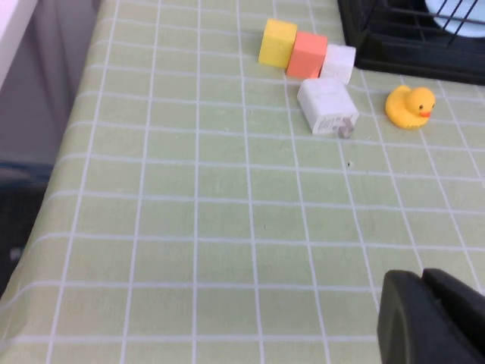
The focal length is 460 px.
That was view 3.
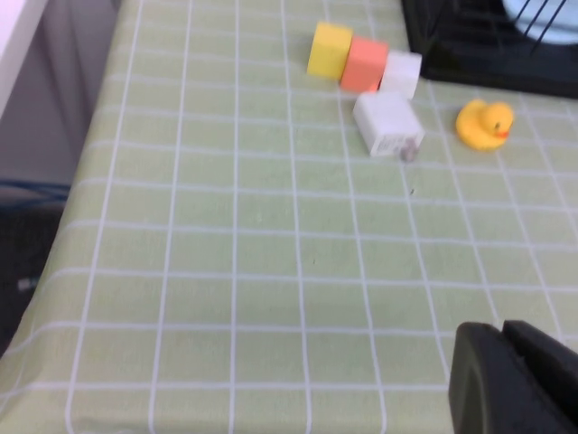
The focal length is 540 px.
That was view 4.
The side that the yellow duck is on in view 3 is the right.
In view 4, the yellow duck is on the right.
